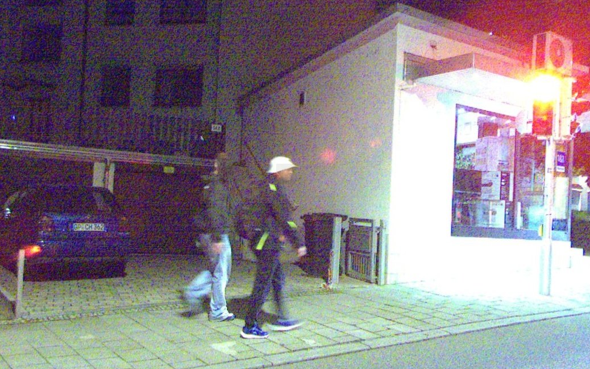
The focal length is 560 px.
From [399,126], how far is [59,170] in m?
7.33

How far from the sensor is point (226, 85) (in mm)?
17486

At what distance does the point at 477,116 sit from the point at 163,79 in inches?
454

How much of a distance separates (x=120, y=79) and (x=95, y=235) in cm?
1551

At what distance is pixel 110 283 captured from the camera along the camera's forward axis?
25.0ft

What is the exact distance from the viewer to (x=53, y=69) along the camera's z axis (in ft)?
59.5

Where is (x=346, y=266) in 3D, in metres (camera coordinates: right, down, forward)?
(0.85, 1.37, 9.97)

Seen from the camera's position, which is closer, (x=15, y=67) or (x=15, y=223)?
(x=15, y=223)

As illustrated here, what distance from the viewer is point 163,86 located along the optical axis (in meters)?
19.6

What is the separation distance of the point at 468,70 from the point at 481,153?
2971 millimetres

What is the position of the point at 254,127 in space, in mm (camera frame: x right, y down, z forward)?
(-1167, -1530, 15560)

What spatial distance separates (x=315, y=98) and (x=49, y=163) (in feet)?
19.6

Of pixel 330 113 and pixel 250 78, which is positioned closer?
pixel 330 113

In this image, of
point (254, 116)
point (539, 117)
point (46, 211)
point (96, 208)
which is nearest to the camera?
point (46, 211)

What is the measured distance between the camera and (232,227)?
5.49 m

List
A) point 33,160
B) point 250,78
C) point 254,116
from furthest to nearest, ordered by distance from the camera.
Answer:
1. point 250,78
2. point 254,116
3. point 33,160

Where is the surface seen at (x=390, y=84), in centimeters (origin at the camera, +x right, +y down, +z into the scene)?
(148, -154, 938)

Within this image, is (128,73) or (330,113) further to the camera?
(128,73)

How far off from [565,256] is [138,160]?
9313mm

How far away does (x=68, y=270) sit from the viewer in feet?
27.1

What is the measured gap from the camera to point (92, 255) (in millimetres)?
7868

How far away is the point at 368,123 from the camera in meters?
9.90

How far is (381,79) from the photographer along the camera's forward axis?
960 cm
